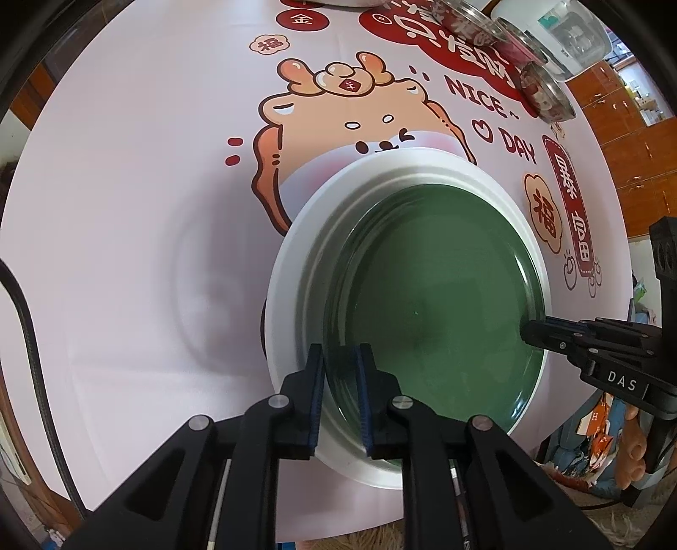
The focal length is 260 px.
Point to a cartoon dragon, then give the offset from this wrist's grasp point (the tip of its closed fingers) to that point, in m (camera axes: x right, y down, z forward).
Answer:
[338,114], offset (0.002, -0.156, 0.024)

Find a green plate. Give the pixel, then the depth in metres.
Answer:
(436, 296), 0.146 metres

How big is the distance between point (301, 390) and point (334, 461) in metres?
0.067

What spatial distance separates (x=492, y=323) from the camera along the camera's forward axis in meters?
0.157

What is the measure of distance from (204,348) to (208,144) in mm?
124

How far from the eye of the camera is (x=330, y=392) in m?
0.121

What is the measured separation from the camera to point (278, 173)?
141 millimetres

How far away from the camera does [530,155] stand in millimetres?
214

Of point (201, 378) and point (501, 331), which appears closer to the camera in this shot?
point (201, 378)

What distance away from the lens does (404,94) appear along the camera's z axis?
0.563 feet

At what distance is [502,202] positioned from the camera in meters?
0.161

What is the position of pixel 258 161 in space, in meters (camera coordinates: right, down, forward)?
(-0.047, -0.075, 0.139)

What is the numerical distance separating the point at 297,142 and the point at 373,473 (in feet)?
0.677

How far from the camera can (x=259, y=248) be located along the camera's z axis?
0.136 m

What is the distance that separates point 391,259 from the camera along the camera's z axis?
0.453 feet

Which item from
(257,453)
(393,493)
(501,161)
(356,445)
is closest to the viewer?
(257,453)

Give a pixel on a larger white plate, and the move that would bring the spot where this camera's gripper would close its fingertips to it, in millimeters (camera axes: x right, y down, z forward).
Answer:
(295, 253), offset (-19, -50, -9)

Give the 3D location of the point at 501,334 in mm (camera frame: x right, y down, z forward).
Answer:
(119, 34, 159)

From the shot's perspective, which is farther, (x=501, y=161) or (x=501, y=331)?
(x=501, y=161)

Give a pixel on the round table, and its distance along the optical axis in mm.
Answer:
[126,211], 116 mm

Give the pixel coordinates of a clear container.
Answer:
(568, 37)

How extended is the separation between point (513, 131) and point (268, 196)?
287 mm
